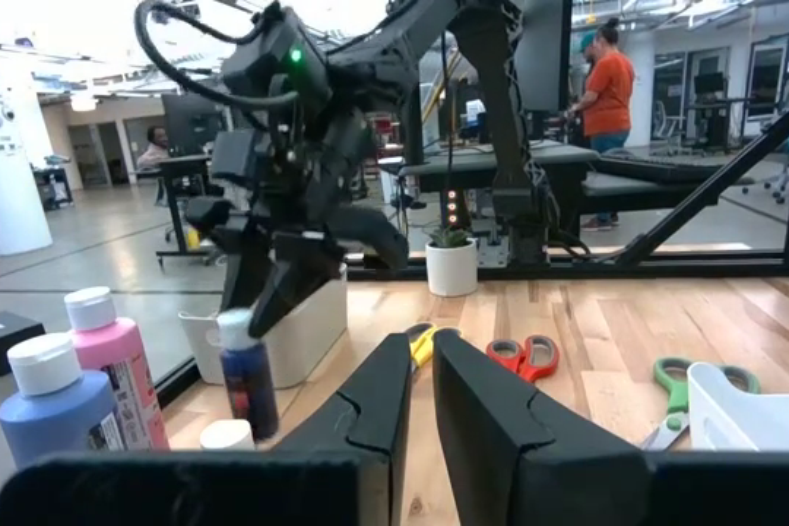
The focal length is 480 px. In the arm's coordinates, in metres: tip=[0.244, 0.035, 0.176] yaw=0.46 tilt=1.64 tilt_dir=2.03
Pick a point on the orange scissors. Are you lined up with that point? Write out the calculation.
Orange scissors: at (529, 358)
Going straight down, the gripper lands: below the image
Gap right in the image ~ 0.122 m
Gap up in the image ~ 0.340 m
Image right, in the arm's axes = (cos(yaw), sin(yaw)) = (cos(0.46), sin(0.46)) = (0.896, 0.444)
Image up, in the arm's axes = (-sin(yaw), cos(yaw)) = (-0.444, 0.896)
Move = gap right * image right + gap up * image up = 0.122 * (0.896, 0.444) + 0.340 * (-0.444, 0.896) = (-0.042, 0.359) m
New position = tip + move = (0.244, 0.035) + (-0.042, 0.359) = (0.202, 0.394) m
Distance to move = sqrt((-0.042)**2 + 0.359**2) = 0.361 m
Lined up (within 0.02 m)? 0.361 >= 0.02, so no
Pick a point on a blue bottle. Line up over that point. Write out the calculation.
Blue bottle: at (56, 415)
Going straight down, the gripper lands: below the image
Gap right in the image ~ -0.174 m
Gap up in the image ~ 0.095 m
Image right, in the arm's axes = (cos(yaw), sin(yaw)) = (cos(0.46), sin(0.46)) = (0.896, 0.444)
Image up, in the arm's axes = (-sin(yaw), cos(yaw)) = (-0.444, 0.896)
Move = gap right * image right + gap up * image up = -0.174 * (0.896, 0.444) + 0.095 * (-0.444, 0.896) = (-0.198, 0.008) m
New position = tip + move = (0.244, 0.035) + (-0.198, 0.008) = (0.046, 0.043) m
Distance to move = sqrt((-0.198)**2 + 0.008**2) = 0.198 m
Lined up before moving (within 0.02 m)? 0.198 >= 0.02, so no
